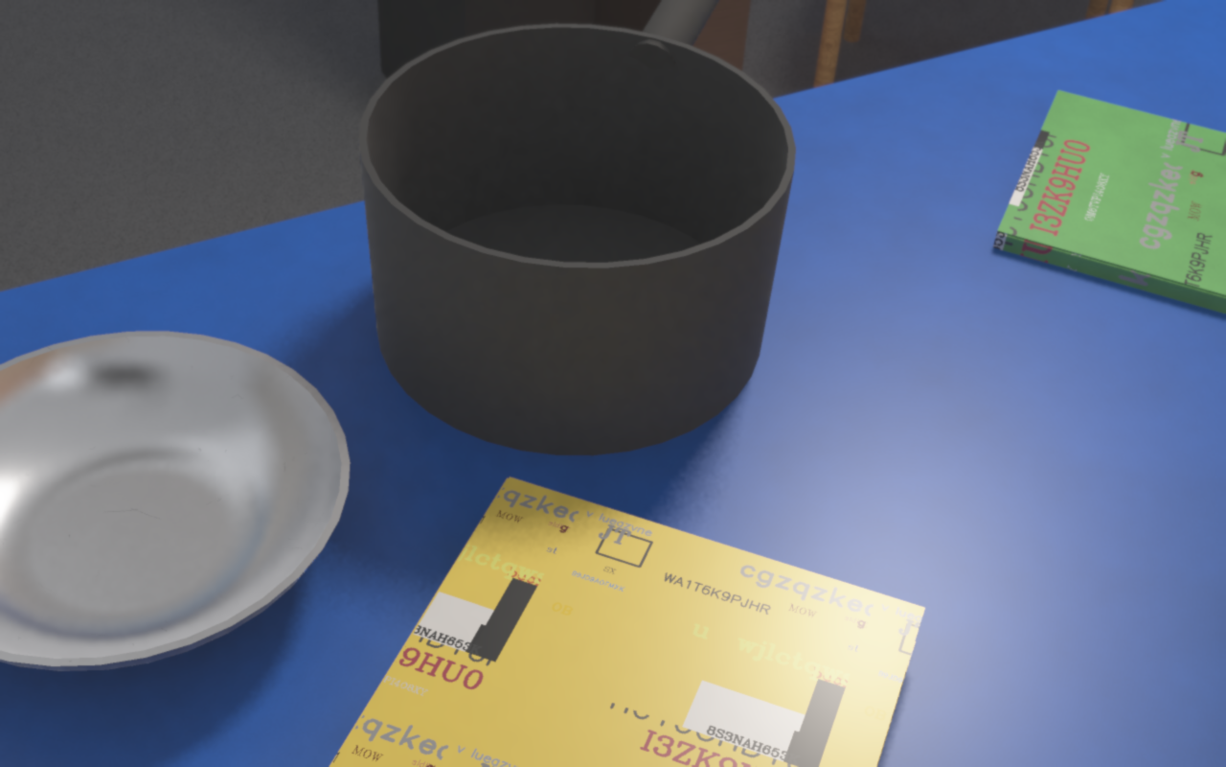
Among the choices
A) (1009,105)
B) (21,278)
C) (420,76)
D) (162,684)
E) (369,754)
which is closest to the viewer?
(369,754)

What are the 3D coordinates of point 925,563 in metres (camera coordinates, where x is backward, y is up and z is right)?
(-0.592, -0.067, 0.116)

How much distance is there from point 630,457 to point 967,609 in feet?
0.46

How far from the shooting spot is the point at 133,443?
1.997 feet

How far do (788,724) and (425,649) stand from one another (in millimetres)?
121

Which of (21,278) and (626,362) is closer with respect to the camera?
(626,362)

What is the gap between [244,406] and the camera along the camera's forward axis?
0.61 m

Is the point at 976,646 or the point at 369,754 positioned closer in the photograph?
the point at 369,754

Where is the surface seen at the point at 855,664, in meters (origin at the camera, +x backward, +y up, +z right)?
(-0.531, -0.094, 0.081)

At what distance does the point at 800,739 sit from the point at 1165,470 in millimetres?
220

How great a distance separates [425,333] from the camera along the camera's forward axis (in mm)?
608

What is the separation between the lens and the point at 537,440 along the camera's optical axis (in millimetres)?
620

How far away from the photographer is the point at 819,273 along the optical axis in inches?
28.31

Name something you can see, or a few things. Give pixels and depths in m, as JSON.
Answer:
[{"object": "pot", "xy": [575, 190], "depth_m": 0.736}]

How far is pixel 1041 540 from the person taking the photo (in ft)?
1.98

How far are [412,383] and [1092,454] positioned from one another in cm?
27.4

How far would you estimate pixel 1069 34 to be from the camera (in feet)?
2.93

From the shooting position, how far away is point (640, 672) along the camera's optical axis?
524 millimetres
